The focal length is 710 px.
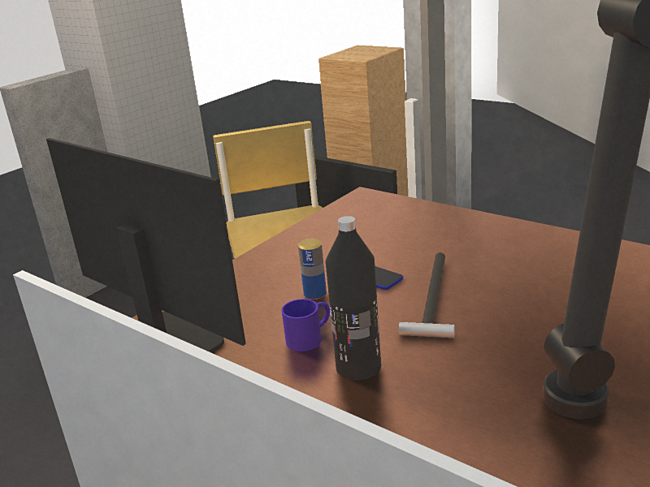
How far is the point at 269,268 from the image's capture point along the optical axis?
177.9cm

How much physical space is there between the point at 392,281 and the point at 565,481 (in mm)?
670

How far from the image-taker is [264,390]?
39.06 inches

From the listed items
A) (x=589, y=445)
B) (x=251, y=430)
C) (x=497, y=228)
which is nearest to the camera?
(x=251, y=430)

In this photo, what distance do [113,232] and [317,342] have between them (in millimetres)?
471

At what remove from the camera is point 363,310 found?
1276 millimetres

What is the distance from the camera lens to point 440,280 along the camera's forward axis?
1614mm

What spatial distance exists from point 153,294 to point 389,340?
0.482 meters

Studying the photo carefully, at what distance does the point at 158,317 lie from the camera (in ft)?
4.722

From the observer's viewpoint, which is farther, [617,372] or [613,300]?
[613,300]

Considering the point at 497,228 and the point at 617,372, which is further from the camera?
the point at 497,228

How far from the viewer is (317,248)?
1.565 meters

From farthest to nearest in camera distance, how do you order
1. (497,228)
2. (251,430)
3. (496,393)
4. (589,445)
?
(497,228)
(496,393)
(589,445)
(251,430)

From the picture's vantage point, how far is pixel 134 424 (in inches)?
51.41

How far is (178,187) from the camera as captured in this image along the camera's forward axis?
1.236m

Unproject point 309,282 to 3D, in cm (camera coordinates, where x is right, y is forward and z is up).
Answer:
(-3.4, 159.7, -8.8)

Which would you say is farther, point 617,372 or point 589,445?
point 617,372

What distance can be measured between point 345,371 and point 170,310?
0.373m

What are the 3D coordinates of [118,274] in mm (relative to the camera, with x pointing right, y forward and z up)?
(-436, 1506, -66)

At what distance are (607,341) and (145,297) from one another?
906mm

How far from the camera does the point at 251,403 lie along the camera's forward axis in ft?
3.368

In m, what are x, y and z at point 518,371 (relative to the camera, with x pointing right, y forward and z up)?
(0.358, 1.319, -0.237)

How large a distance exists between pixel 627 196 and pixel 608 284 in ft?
0.471
